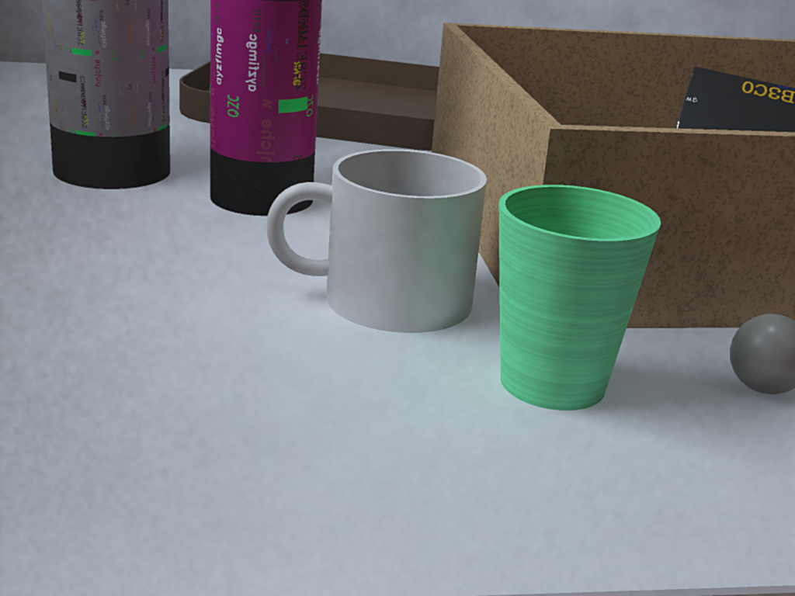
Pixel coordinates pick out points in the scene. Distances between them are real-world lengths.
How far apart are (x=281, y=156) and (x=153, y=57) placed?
0.122 m

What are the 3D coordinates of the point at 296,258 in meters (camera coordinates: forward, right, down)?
(0.628, -0.059, -0.023)

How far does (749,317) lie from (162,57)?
447mm

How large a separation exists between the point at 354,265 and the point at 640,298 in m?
0.171

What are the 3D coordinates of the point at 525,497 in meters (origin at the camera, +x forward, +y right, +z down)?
(0.470, 0.056, 0.087)

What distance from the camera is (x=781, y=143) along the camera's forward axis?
23.65 inches

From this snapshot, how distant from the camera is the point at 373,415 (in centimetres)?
52.3

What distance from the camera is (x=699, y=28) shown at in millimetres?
1241

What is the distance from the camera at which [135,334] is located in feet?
1.910

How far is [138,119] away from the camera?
2.548ft

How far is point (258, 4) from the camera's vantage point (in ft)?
2.297

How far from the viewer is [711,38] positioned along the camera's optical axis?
34.44 inches

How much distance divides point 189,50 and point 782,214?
748 millimetres

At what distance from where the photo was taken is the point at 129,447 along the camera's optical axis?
482 millimetres

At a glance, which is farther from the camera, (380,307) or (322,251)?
(322,251)

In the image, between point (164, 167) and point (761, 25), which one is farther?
point (761, 25)

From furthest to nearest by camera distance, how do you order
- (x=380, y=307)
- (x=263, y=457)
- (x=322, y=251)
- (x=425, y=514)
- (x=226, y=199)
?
(x=226, y=199) > (x=322, y=251) > (x=380, y=307) > (x=263, y=457) > (x=425, y=514)
